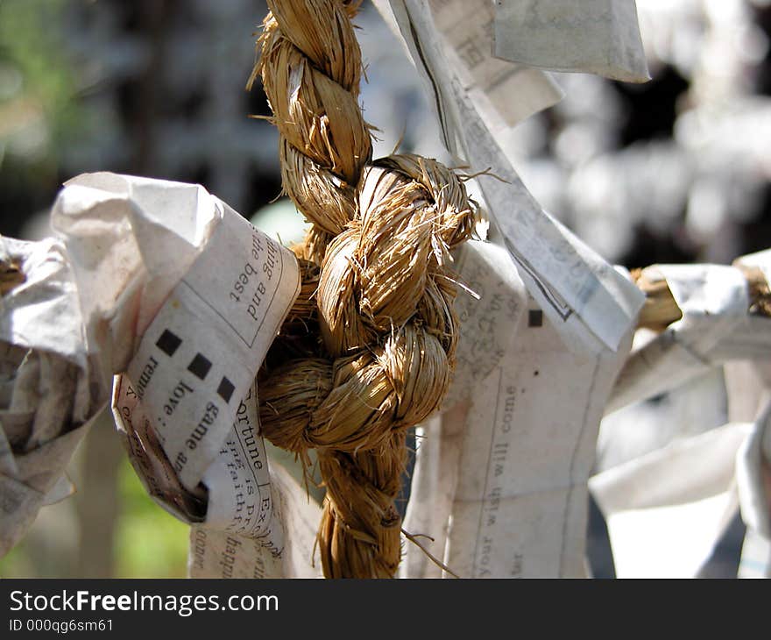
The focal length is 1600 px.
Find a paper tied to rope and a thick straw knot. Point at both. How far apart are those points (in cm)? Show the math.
Paper tied to rope: pixel (180, 337), depth ≈ 28.0 cm
Thick straw knot: pixel (378, 316), depth ≈ 29.1 cm
Difference across the image ≈ 3.5 cm
Depth difference = 29.1 − 28.0 = 1.1 cm
Distance = √(difference across the image² + depth difference²) = √(3.5² + 1.1²) = 3.7 cm
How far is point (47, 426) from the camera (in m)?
0.272
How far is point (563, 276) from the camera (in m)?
0.331
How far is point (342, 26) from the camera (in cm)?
30.2
